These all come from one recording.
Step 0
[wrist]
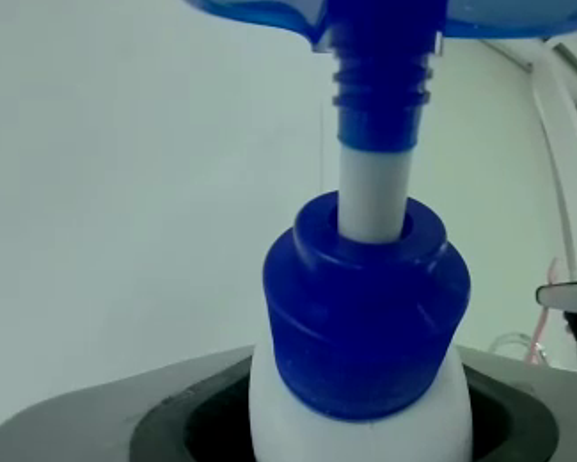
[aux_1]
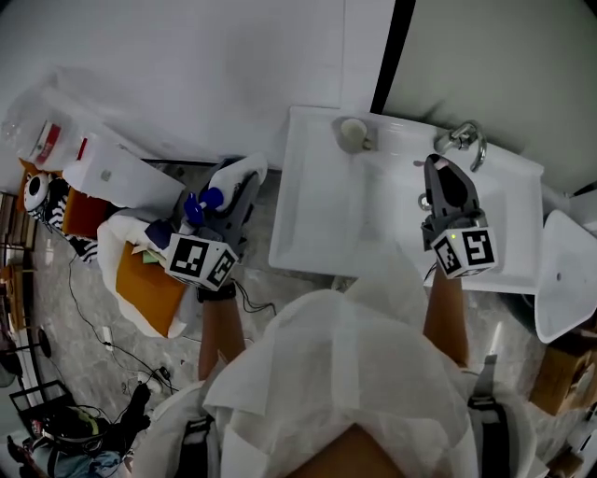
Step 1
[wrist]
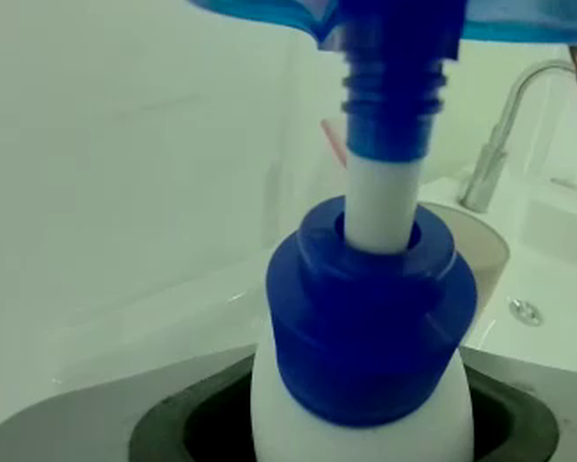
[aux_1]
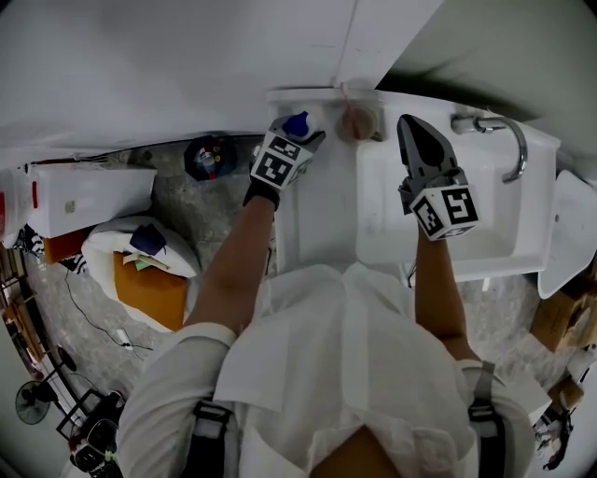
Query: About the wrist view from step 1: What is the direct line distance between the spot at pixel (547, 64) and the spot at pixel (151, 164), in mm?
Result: about 571 millimetres
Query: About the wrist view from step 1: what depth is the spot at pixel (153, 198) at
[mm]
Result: about 349 millimetres
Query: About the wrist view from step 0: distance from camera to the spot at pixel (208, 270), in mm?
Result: about 438 millimetres
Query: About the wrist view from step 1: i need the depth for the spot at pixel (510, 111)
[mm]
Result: about 303 millimetres
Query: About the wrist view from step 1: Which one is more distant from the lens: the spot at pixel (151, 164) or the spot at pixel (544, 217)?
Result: the spot at pixel (544, 217)
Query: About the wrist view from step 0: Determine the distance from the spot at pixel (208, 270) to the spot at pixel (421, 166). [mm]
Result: about 676 millimetres
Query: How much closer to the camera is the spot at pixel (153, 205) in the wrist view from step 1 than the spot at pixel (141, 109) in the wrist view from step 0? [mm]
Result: 96 millimetres
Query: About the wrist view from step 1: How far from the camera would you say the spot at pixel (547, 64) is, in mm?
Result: about 233 millimetres
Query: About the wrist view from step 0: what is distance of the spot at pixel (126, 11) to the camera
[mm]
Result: about 467 millimetres
